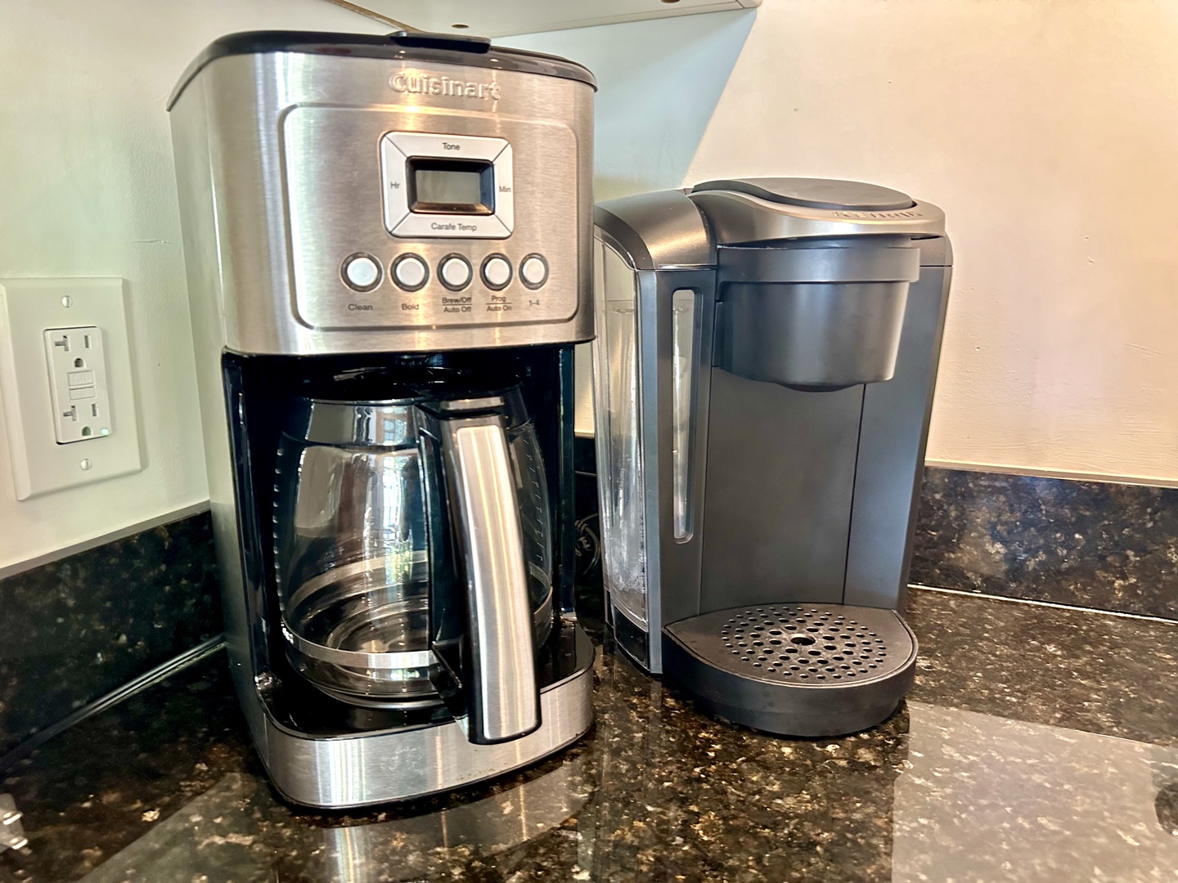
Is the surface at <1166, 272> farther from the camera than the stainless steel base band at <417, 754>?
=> yes
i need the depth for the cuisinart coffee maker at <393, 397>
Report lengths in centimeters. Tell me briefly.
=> Maybe 54.7 centimeters.
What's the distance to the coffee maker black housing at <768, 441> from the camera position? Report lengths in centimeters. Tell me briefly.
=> Estimated at 67.7 centimeters.
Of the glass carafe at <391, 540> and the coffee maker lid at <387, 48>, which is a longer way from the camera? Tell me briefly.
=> The glass carafe is more distant.
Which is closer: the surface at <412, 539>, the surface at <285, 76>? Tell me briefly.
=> The surface at <285, 76>, by the look of it.
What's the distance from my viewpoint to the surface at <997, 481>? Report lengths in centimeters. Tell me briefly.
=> Roughly 78.7 centimeters from the viewpoint.
